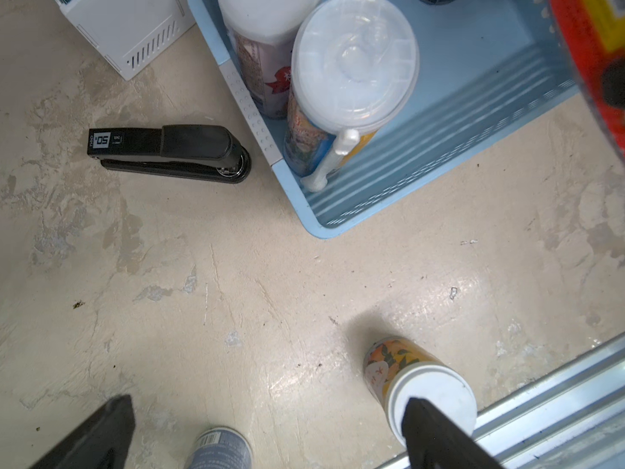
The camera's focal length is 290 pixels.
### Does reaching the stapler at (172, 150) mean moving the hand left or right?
left

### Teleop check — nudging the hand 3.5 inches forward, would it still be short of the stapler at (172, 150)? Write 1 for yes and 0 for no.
1

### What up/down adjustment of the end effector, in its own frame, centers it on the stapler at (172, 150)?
1.9 inches up

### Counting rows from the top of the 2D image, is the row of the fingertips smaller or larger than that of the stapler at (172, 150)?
larger

